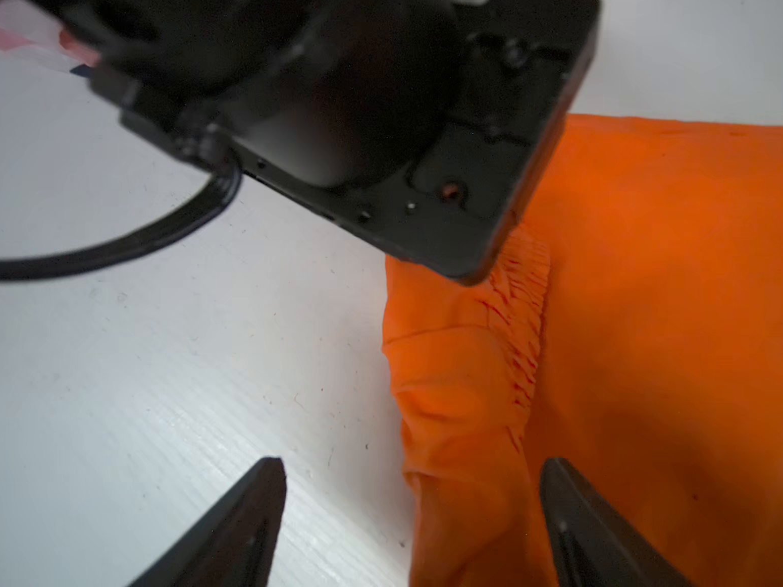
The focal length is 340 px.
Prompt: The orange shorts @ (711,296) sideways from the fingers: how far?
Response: 164mm to the right

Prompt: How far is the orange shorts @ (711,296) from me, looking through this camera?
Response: 186mm

